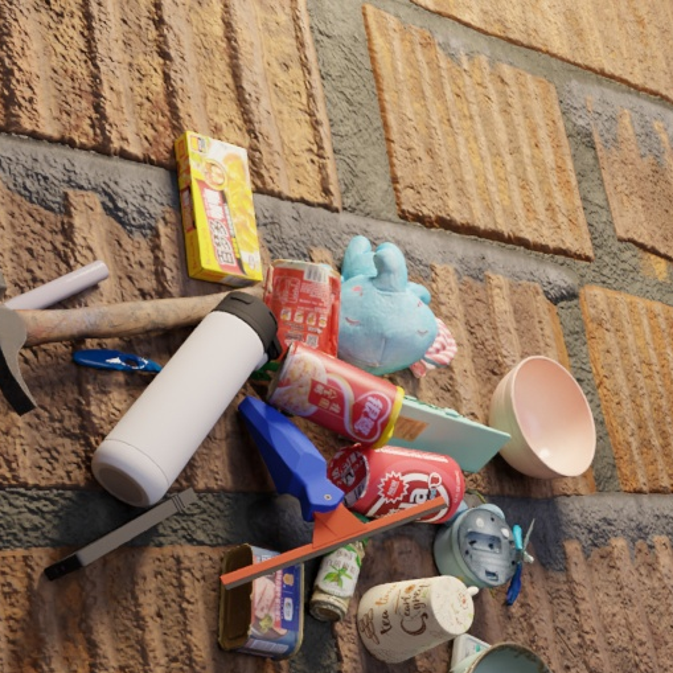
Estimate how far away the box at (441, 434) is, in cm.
130.8
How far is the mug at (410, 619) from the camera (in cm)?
122.6
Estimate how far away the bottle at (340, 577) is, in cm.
119.6
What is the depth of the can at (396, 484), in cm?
125.9
